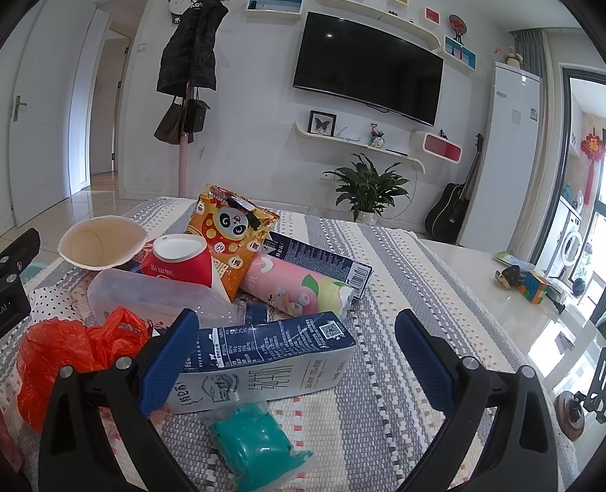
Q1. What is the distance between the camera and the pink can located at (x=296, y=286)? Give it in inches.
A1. 8.8

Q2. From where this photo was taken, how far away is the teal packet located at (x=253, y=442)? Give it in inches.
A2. 4.0

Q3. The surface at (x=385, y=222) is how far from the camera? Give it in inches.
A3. 73.0

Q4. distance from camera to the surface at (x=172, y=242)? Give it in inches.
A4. 7.5

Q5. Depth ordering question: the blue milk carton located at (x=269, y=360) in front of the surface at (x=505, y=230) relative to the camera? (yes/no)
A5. Yes

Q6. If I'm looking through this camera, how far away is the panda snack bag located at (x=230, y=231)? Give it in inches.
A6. 9.8

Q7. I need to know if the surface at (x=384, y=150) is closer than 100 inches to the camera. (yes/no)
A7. Yes

